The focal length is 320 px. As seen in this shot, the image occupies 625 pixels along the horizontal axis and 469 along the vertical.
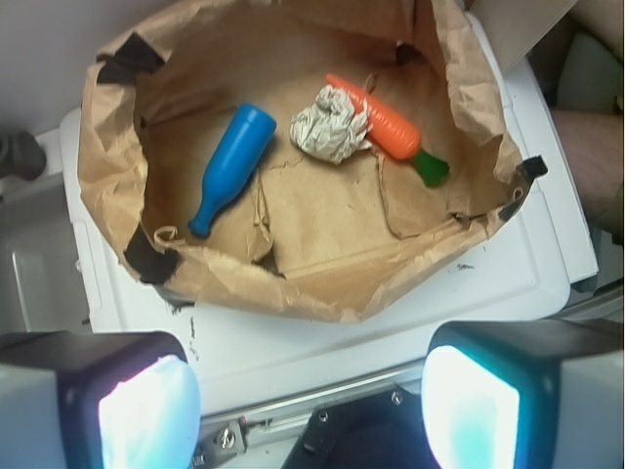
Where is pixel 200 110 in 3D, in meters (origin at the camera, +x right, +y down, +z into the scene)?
(-0.086, -0.115, 0.285)

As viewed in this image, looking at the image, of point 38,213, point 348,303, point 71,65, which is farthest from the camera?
point 38,213

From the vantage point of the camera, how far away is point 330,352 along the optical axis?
0.270 meters

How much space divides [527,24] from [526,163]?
0.558 ft

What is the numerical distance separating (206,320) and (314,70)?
9.49 inches

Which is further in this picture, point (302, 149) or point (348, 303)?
point (302, 149)

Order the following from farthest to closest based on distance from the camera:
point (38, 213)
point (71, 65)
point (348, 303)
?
1. point (38, 213)
2. point (71, 65)
3. point (348, 303)

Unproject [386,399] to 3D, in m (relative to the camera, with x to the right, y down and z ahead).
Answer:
(0.072, 0.128, 0.253)

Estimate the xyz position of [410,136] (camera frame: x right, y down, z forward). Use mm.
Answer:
(92, -83, 257)

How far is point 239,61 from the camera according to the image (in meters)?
0.268

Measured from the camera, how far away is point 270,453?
10.50 inches

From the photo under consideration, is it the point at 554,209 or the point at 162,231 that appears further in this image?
the point at 554,209

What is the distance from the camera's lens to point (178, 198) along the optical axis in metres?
0.282

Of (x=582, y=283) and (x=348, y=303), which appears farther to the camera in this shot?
(x=582, y=283)

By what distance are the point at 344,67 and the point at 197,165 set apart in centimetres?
15.7

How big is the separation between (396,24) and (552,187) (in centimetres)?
20.3

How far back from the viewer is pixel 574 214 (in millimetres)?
276

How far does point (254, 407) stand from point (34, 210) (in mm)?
292

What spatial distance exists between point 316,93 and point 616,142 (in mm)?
346

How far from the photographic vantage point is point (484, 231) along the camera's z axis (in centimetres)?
15.4

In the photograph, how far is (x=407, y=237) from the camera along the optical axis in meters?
0.274

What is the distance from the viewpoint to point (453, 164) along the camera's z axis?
271mm

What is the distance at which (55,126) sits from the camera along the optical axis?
1.001 ft
